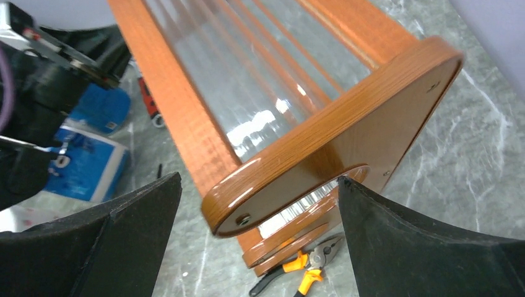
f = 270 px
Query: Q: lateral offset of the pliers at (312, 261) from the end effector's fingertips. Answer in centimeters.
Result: right: 6.5
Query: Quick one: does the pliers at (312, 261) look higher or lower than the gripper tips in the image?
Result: lower
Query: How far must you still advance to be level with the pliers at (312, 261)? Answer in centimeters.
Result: 3.1
